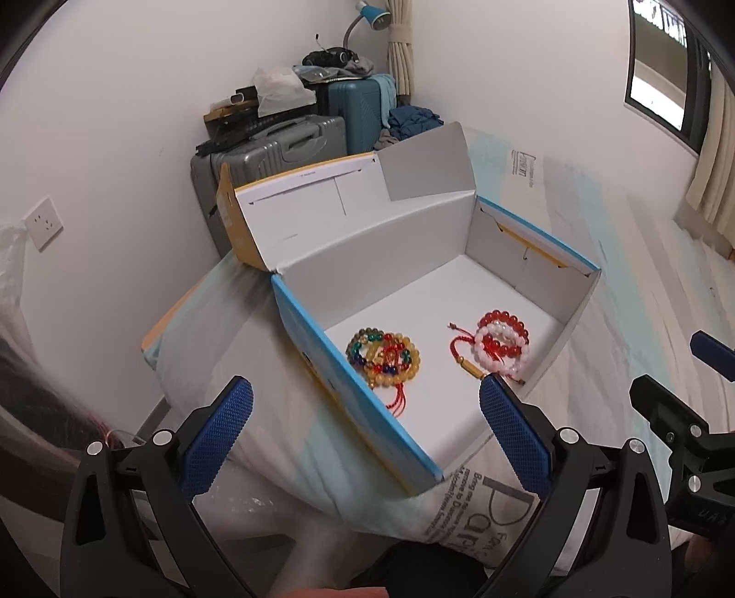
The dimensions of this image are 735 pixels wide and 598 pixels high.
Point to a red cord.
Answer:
(499, 343)

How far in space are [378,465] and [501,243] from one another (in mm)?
364

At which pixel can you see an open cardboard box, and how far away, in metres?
[349,382], 0.201 metres

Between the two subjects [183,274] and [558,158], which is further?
[558,158]

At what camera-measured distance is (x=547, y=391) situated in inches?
11.63

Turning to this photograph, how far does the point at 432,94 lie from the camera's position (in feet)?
3.27

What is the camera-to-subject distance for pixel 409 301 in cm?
40.2

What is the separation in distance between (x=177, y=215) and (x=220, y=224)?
0.14 m

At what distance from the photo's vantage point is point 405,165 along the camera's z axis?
20.01 inches

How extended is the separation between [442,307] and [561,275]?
0.19 metres

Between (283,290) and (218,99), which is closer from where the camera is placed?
(283,290)

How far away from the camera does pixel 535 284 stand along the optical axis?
383 mm

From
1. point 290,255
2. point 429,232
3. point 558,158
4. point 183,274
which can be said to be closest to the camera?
point 290,255

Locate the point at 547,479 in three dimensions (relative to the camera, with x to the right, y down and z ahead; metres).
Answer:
(0.049, 0.048, 0.053)

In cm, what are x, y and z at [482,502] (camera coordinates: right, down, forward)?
(11.8, 20.1, 21.4)

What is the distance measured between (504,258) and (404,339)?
0.734 feet

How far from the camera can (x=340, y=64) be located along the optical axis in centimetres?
74.4

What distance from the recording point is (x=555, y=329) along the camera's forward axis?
1.183 ft

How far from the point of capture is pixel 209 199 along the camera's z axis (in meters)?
0.67
